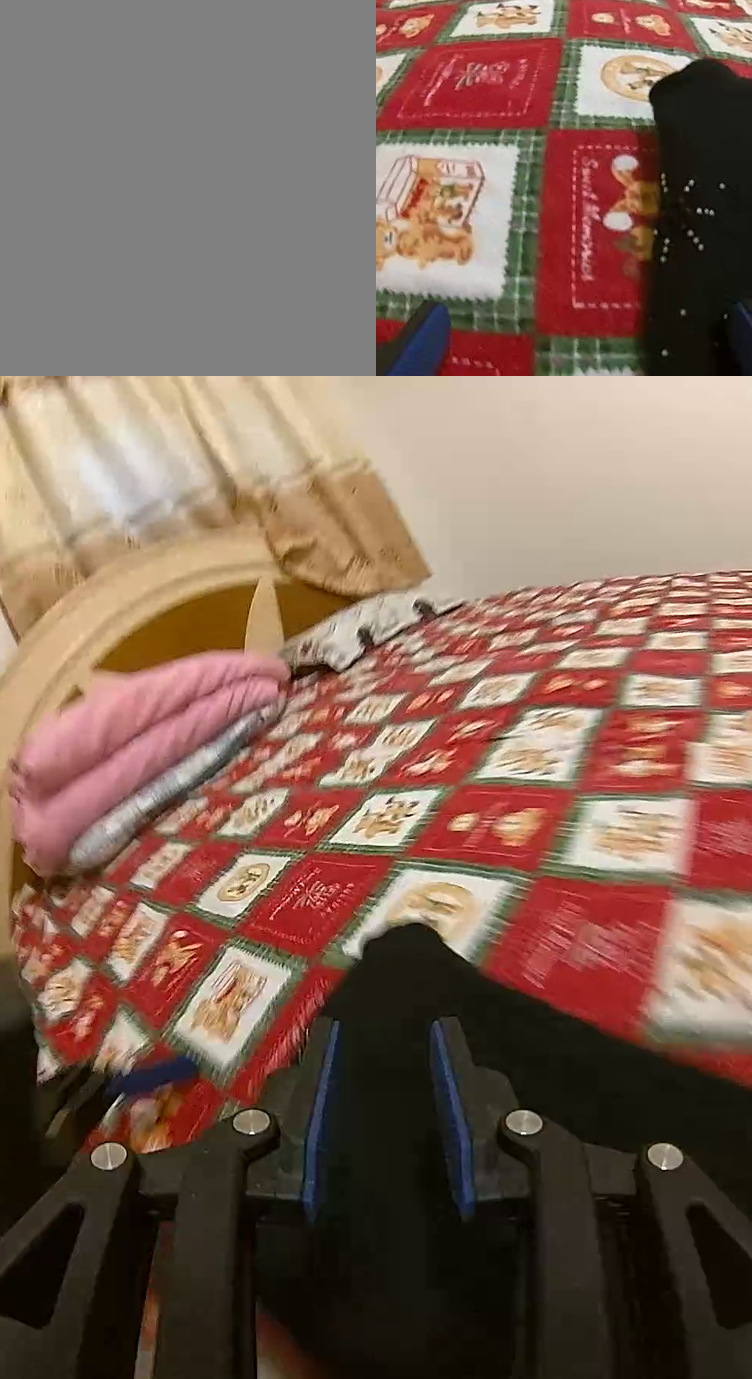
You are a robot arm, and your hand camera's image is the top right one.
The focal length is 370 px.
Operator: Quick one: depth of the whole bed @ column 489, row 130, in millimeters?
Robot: 174 millimeters
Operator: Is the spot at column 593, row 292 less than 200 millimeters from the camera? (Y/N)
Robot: Y
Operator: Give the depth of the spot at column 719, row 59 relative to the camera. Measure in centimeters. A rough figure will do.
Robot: 24 centimeters
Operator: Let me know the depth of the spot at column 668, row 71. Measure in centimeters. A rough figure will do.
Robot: 22 centimeters
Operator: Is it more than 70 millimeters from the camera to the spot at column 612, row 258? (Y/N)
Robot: Y
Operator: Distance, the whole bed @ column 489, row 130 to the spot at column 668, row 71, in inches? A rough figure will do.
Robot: 5 inches
